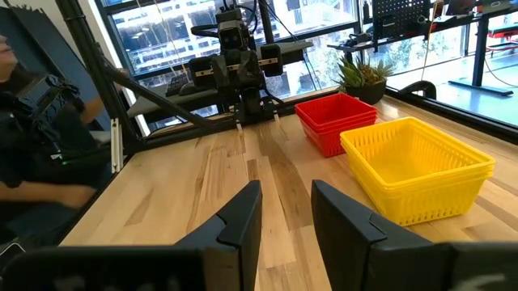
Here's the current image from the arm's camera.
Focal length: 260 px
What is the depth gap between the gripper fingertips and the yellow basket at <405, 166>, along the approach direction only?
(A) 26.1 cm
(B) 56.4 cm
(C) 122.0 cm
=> A
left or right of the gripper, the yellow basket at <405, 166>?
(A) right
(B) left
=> A
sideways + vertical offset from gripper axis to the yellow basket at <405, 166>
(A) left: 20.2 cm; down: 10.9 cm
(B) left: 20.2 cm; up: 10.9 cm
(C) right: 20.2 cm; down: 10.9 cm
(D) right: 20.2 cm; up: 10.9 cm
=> C
